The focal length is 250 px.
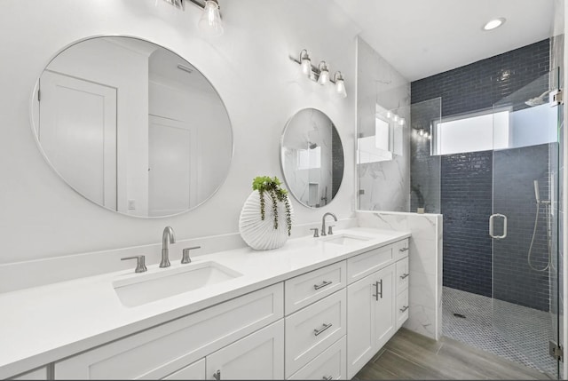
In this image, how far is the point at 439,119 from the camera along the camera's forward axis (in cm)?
236

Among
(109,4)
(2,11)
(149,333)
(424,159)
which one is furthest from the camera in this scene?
(424,159)

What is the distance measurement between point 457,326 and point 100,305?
2647mm

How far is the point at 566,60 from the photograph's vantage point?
4.17 ft

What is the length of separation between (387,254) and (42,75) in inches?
81.7

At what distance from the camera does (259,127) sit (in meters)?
1.67

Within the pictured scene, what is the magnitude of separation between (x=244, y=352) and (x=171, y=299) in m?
0.33

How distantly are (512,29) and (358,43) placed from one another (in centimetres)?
151

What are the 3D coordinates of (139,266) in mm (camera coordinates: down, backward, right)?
(327, -1049, -617)

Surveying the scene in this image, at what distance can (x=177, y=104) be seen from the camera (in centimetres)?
129

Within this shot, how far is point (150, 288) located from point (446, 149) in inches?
135

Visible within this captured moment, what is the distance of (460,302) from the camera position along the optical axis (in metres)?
2.71

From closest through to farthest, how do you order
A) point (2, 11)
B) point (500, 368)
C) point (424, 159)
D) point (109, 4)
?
1. point (2, 11)
2. point (109, 4)
3. point (500, 368)
4. point (424, 159)

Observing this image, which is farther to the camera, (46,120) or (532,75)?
(532,75)

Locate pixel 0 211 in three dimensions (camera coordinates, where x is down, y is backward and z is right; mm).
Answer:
(74, -856, -990)

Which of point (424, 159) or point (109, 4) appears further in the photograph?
point (424, 159)

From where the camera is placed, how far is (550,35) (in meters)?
2.38

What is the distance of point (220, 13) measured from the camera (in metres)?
1.47

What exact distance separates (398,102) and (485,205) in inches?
62.9

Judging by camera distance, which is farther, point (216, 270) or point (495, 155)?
point (495, 155)

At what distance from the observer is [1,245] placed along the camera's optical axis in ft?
2.81

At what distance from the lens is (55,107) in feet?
3.12

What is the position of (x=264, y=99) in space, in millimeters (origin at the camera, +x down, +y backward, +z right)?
(-639, -1714, -140)
